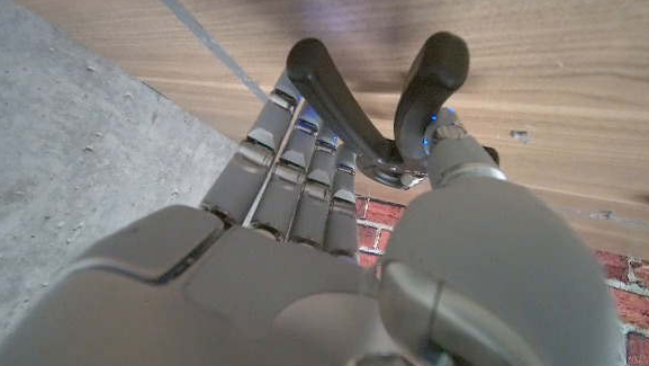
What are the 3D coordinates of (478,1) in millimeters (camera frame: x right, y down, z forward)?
(77, -83, 126)

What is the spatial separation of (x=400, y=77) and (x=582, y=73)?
0.104 m

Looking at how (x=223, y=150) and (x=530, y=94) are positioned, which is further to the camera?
(x=223, y=150)

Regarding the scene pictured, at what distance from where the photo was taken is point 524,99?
0.591ft

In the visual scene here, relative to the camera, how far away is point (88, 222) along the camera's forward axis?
353 mm

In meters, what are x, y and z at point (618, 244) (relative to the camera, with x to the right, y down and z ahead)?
(0.539, 0.105, 0.458)

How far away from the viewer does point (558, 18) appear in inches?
4.84

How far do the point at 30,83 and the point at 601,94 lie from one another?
52.0 cm

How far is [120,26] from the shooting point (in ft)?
0.801

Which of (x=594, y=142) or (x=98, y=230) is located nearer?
(x=594, y=142)

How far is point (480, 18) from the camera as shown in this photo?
0.134 meters

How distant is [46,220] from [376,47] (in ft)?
1.415

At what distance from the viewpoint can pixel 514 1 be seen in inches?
4.77

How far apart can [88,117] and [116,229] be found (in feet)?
0.512

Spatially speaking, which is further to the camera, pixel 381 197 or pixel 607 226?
pixel 381 197

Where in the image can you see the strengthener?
(337,96)

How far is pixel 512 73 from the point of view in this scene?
16.1cm

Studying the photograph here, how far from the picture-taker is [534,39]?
0.136 metres
